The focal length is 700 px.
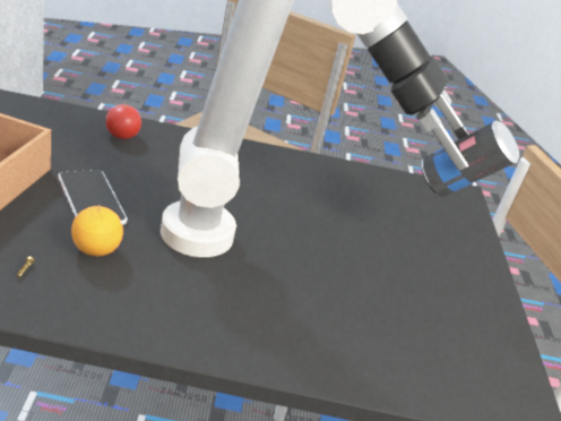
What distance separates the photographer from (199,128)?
3.228 feet

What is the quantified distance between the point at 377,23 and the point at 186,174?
1.091ft

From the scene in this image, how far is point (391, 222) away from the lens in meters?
1.26

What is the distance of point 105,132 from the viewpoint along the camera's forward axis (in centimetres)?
131.8

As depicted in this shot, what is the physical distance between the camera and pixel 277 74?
2.14 metres

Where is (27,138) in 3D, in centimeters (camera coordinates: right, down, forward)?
(-42.2, -12.1, 114.6)

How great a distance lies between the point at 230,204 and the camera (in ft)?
3.93

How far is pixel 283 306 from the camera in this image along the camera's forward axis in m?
1.00

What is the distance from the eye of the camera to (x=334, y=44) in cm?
200.8

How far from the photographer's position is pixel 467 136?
1044 mm

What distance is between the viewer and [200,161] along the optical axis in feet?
3.19

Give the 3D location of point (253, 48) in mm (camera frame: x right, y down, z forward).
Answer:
(-35, -206, 905)

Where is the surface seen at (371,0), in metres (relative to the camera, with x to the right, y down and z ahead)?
(0.120, -0.280, 0.966)
